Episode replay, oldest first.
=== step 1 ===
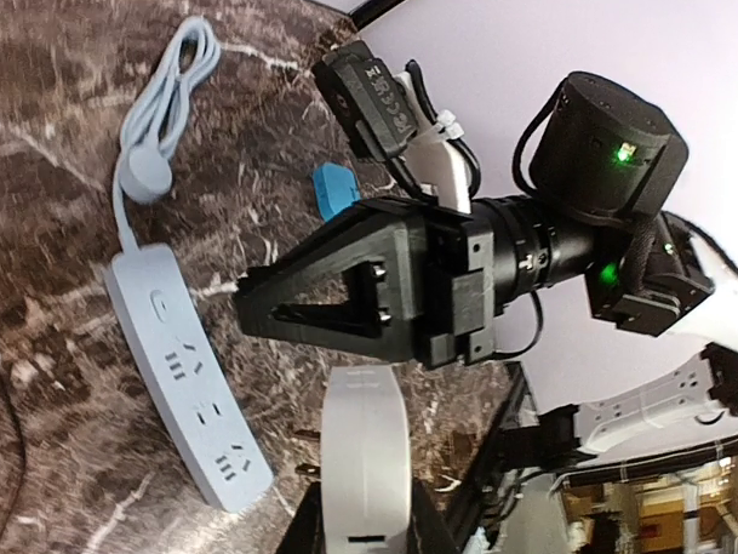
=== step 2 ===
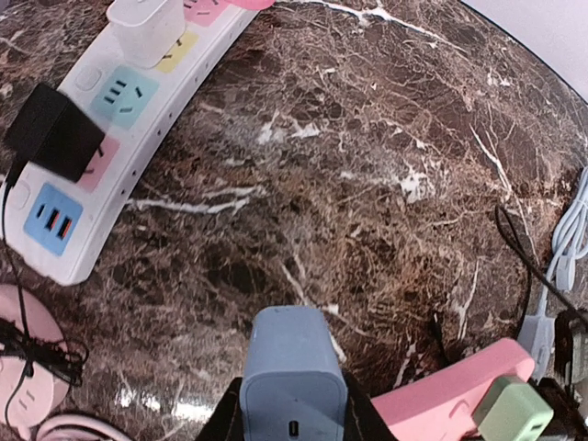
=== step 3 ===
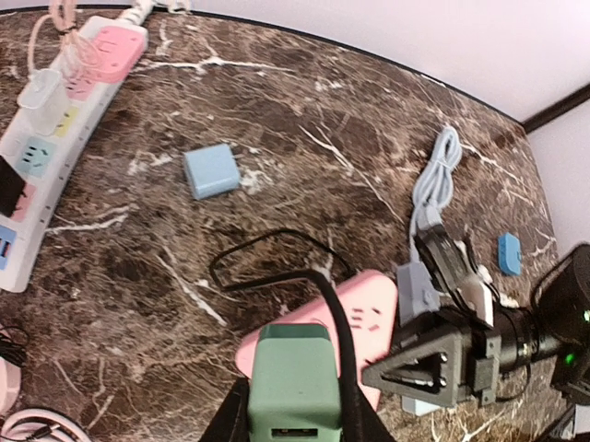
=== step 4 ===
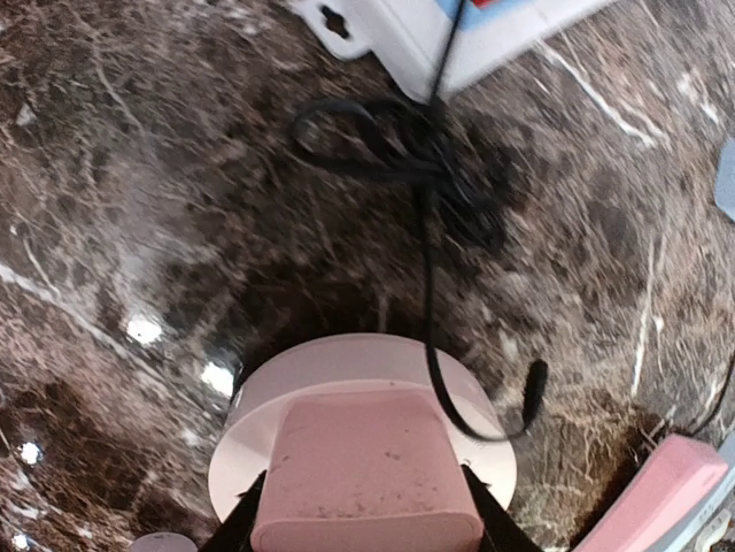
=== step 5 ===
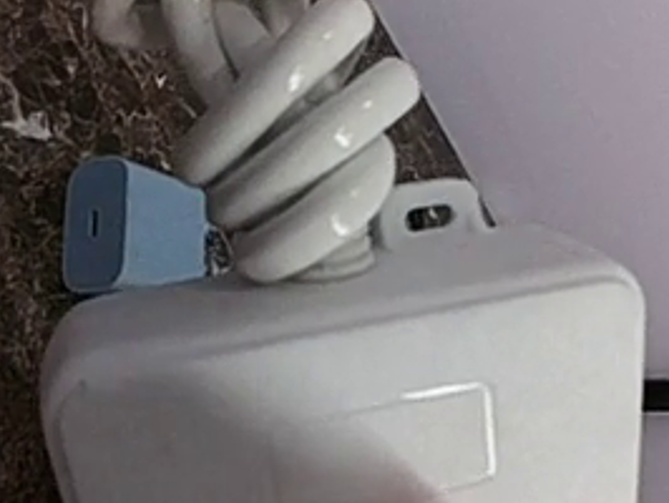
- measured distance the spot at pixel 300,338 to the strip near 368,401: 0.011 m.
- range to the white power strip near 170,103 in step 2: 0.170 m.
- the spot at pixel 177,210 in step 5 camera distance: 0.281 m.
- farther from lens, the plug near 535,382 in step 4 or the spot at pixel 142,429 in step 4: The plug near 535,382 in step 4.
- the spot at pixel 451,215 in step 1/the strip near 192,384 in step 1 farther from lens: The strip near 192,384 in step 1.
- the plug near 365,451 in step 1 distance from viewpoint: 0.072 m.
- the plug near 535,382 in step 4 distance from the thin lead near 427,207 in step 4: 0.092 m.
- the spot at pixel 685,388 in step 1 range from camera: 0.350 m.
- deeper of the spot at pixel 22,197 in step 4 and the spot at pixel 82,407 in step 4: The spot at pixel 82,407 in step 4.
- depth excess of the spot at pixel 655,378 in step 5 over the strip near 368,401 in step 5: 0.872 m.
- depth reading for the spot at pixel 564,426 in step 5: 0.106 m.
